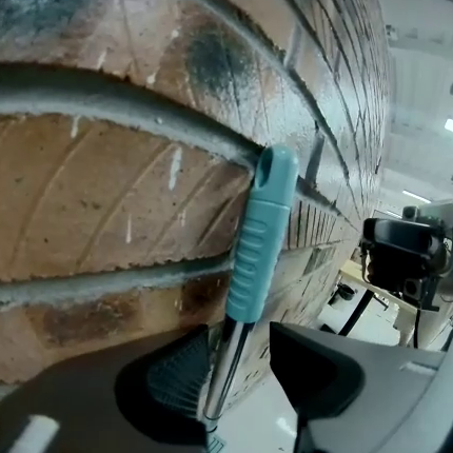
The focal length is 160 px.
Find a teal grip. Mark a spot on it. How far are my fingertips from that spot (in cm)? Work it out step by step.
Where the fingertips would meet: pixel (249, 317), depth ≈ 11.0 cm
Teal grip: pixel (267, 212), depth ≈ 7.6 cm
Ahead = object depth - fingertip depth = 7.6 - 11.0 = -3.4 cm
Right of the fingertips ≈ 0.6 cm
Down from the fingertips ≈ -6.9 cm
Distance = sqrt(ahead^2 + right^2 + down^2) = sqrt((-3.4)^2 + 0.6^2 + (-6.9)^2) = 7.7 cm
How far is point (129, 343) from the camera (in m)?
0.07
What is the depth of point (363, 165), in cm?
32.7
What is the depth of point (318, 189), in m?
0.15
